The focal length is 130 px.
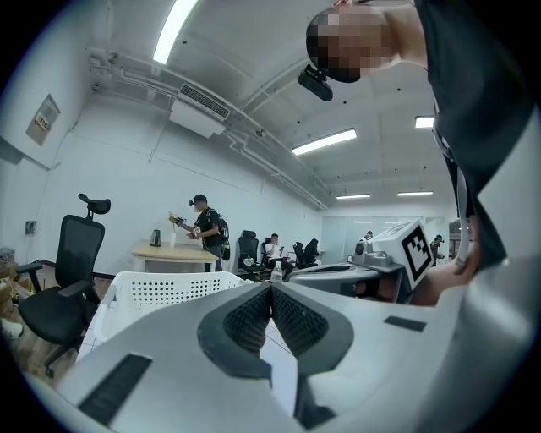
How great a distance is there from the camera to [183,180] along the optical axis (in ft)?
6.651

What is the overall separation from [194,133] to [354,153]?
396.1cm

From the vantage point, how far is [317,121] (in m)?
2.256

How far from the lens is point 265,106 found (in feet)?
6.799

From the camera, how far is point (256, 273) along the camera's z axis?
2806 millimetres

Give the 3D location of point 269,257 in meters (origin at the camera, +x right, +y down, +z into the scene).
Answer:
(-0.042, 0.977, 3.001)

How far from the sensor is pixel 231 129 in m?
2.036

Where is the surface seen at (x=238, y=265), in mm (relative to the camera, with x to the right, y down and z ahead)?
(-744, 1111, 2802)

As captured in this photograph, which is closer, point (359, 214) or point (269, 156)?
point (269, 156)

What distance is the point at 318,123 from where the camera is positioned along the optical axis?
229.9 cm

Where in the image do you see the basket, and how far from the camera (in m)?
(161, 288), 0.265 m

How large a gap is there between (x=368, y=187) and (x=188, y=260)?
599.4cm

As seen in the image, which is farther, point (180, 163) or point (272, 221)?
point (272, 221)

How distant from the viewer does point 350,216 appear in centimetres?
468.4

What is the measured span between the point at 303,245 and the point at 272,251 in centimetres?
217.4

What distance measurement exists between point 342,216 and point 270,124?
4.323m

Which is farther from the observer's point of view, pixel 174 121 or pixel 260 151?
pixel 260 151

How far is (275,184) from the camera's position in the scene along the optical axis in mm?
3738
